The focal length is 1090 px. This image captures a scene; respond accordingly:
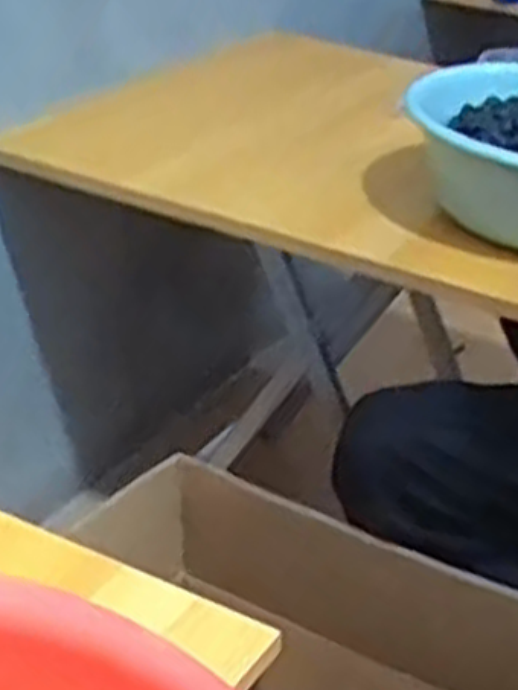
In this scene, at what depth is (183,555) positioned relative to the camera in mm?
1067

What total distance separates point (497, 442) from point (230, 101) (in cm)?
53.4

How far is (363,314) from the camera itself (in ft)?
3.78

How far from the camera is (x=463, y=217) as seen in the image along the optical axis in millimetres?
969

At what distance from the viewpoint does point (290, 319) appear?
1196mm

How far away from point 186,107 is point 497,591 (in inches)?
24.49

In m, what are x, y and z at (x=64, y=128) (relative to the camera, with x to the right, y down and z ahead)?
(-0.191, -0.208, 1.140)

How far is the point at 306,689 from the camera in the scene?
1074 mm

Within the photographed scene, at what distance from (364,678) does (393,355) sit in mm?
498

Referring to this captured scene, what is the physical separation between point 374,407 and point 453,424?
0.318 feet

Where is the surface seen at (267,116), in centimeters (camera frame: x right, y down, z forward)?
(1.1, -24.0, 123.5)

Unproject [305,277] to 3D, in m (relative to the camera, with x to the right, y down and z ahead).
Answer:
(0.049, -0.066, 1.155)

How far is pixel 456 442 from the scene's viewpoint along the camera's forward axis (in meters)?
0.88

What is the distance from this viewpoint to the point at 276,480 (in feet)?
5.25

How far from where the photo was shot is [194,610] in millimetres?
543

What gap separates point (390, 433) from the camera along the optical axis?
90.4cm
